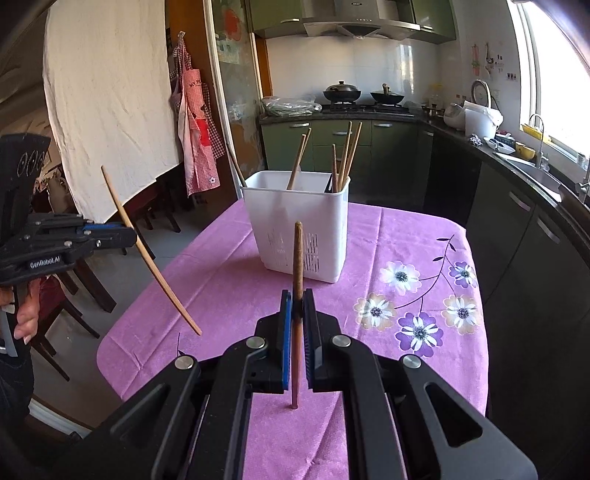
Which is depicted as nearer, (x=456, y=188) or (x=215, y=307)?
(x=215, y=307)

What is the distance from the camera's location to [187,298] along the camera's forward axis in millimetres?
359

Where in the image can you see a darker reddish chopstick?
(297, 281)

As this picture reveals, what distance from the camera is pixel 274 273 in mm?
387

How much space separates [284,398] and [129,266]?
1998mm

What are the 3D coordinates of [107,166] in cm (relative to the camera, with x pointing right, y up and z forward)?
(-81.0, 33.6, 70.2)

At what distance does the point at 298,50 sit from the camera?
1.590 meters

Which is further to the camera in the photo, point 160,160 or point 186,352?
point 160,160

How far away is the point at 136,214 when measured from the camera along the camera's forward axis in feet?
4.931

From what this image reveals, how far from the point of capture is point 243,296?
1.160 feet

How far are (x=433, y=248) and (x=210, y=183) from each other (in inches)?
48.88

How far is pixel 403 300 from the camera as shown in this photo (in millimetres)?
307

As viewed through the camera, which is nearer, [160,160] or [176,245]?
[160,160]

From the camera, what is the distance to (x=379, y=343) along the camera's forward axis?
26.1 centimetres

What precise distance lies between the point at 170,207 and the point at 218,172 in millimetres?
1067

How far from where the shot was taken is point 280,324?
0.094m

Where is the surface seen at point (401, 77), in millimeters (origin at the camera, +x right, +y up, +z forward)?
(1054, 1617, 1589)

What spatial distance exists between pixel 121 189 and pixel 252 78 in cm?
135.7
